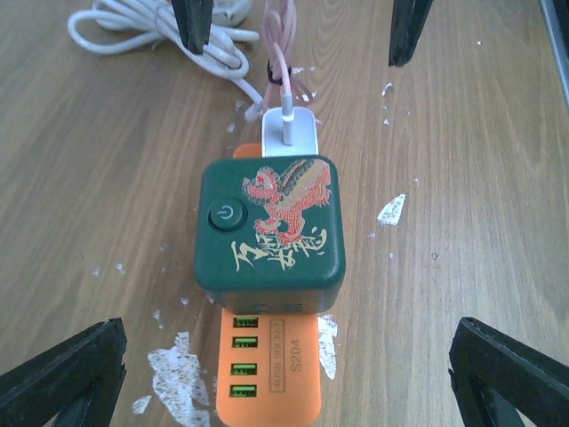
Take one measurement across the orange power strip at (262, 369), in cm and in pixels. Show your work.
True size: about 4.8 cm
Endpoints: (218, 367), (319, 372)
Apparent size = sqrt((319 - 218)^2 + (372 - 367)^2) = 101 px
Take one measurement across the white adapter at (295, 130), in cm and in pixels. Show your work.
True size: about 2.7 cm
Endpoints: (262, 132), (316, 130)
Apparent size = sqrt((316 - 262)^2 + (132 - 130)^2) = 54 px
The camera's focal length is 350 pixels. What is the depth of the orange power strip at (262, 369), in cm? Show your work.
Distance = focal length * true size / apparent size = 350 * 4.8 / 101 = 16.6 cm
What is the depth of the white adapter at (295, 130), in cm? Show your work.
Distance = focal length * true size / apparent size = 350 * 2.7 / 54 = 17.5 cm
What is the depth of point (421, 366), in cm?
19.2
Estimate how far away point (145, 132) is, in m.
0.270
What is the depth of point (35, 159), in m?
0.261
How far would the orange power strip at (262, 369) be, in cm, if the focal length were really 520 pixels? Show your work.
Distance = focal length * true size / apparent size = 520 * 4.8 / 101 = 24.7 cm
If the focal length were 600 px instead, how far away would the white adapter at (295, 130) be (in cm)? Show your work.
Distance = focal length * true size / apparent size = 600 * 2.7 / 54 = 30.0 cm
